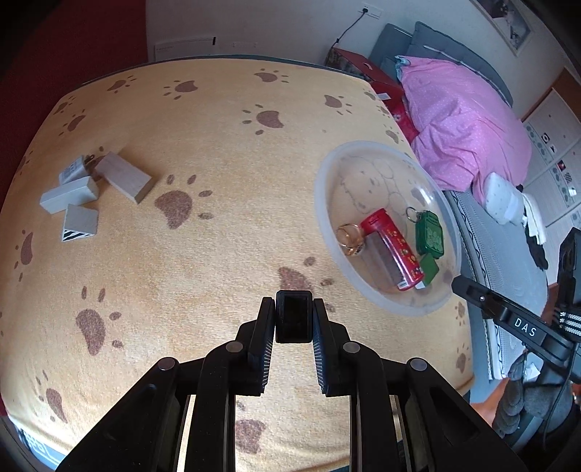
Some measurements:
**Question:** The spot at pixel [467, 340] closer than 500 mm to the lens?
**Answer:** yes

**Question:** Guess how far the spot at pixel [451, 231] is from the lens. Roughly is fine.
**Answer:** In this image, the depth of the spot at pixel [451, 231] is roughly 270 mm.

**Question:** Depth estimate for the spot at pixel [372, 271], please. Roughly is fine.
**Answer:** In this image, the depth of the spot at pixel [372, 271] is roughly 236 mm.

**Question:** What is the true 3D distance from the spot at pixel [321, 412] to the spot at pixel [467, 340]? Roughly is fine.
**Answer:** As the crow flies, the spot at pixel [321, 412] to the spot at pixel [467, 340] is 253 mm.

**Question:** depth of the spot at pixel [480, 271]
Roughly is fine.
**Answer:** The spot at pixel [480, 271] sits 794 mm from the camera.

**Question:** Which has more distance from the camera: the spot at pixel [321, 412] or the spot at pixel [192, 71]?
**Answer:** Seen from the camera, of the spot at pixel [192, 71] and the spot at pixel [321, 412] the further one is the spot at pixel [192, 71].

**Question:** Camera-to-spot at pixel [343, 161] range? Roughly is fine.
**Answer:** In camera coordinates, the spot at pixel [343, 161] has a depth of 283 mm.

